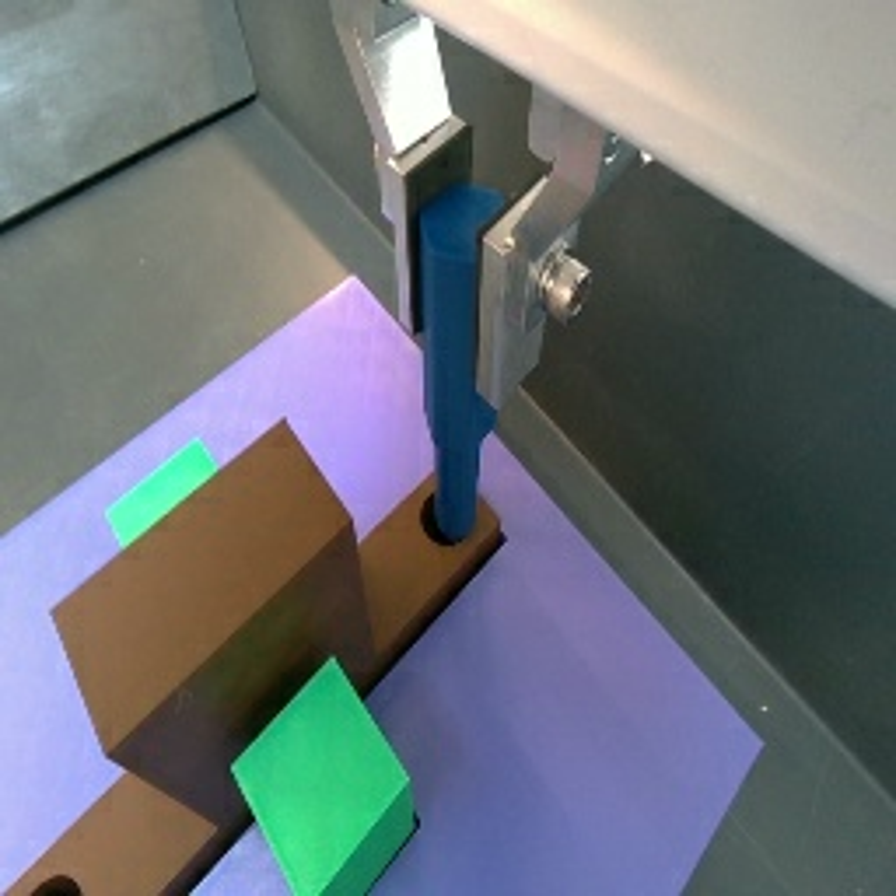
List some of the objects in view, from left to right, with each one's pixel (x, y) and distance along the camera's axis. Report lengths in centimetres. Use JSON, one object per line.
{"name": "brown block", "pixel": [138, 841], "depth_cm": 16.0}
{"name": "green block", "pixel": [141, 509], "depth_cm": 15.6}
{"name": "brown block", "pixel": [180, 649], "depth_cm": 11.4}
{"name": "green block", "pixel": [327, 792], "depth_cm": 12.5}
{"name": "brown block", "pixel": [407, 575], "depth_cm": 19.8}
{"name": "purple board", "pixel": [551, 736], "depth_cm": 18.2}

